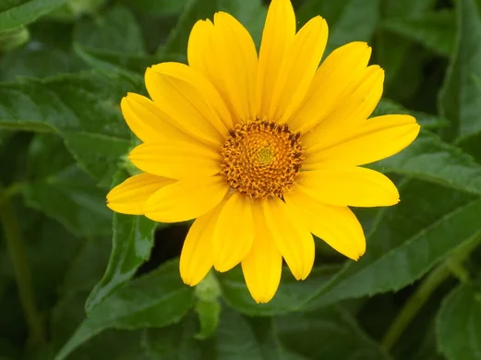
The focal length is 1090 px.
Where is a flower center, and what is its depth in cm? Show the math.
Pixel: (261, 158)
Opposite edges: (222, 166), (303, 150)
Size in the image = √((303 - 222)² + (166 - 150)²) = 83 px
Actual size ≈ 1.8 cm
Distance = focal length × actual size / size in the image = 1090 × 1.8 / 83 = 23.6 cm
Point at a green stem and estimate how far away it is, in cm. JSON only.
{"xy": [439, 278], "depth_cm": 28.7}
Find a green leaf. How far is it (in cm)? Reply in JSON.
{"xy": [408, 256], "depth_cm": 25.4}
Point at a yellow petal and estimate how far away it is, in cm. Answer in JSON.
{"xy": [273, 51], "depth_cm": 22.4}
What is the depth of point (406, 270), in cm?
25.1
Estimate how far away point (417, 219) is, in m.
0.257
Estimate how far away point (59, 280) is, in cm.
32.5
